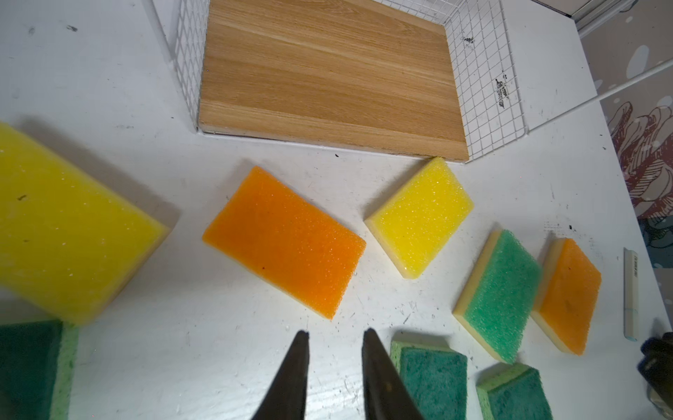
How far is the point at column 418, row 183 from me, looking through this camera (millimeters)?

about 246mm

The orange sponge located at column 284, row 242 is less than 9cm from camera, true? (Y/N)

N

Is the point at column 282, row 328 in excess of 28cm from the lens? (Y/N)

N

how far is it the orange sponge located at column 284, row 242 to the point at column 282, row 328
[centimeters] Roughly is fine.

about 7cm

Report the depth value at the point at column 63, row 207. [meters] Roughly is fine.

about 0.15m

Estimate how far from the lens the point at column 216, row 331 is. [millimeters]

about 178mm

